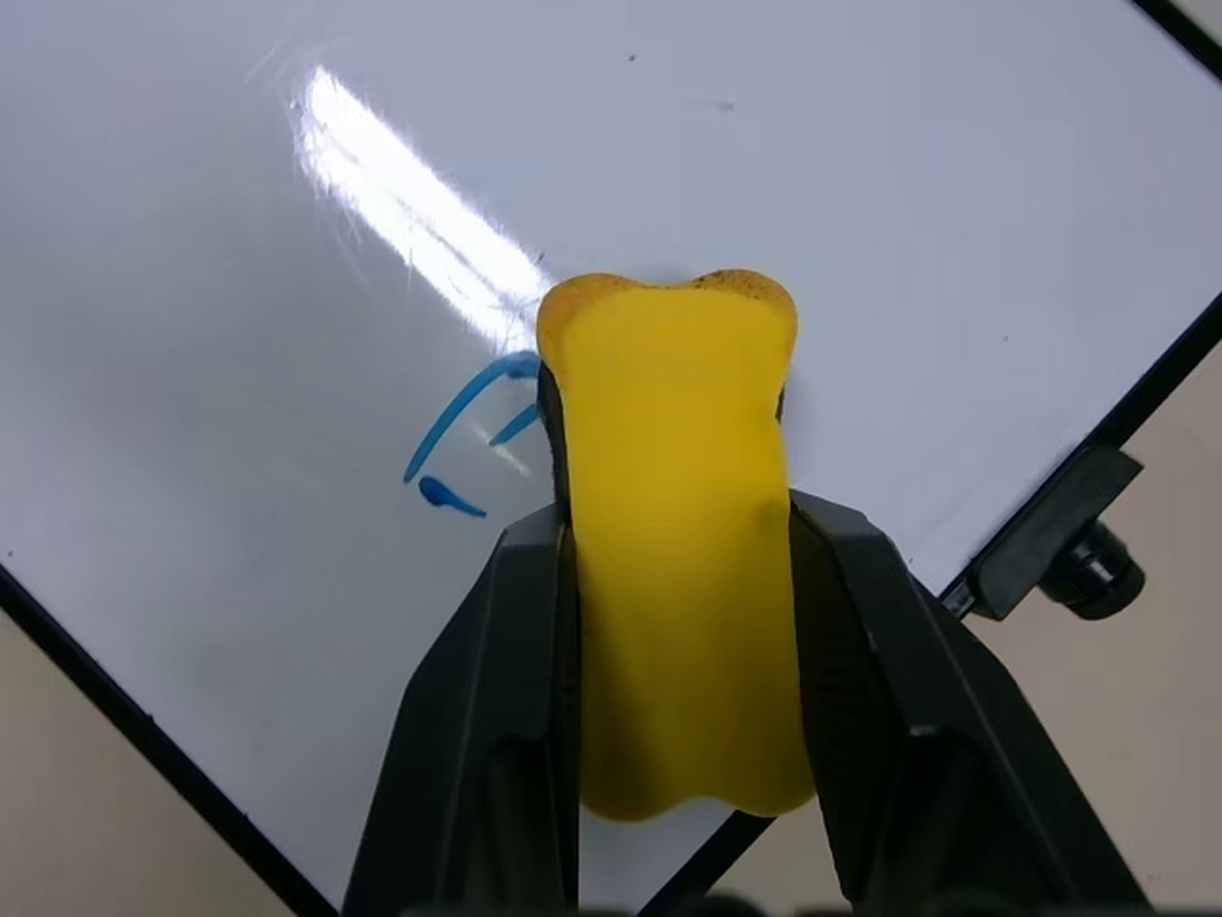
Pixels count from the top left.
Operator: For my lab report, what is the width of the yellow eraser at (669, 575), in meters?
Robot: 0.026 m
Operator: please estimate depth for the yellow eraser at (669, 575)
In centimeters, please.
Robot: 9.0 cm
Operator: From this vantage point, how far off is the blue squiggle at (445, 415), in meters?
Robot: 0.118 m
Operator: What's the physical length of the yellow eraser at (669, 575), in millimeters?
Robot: 64 mm
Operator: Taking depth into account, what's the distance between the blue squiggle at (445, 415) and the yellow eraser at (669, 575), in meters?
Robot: 0.048 m
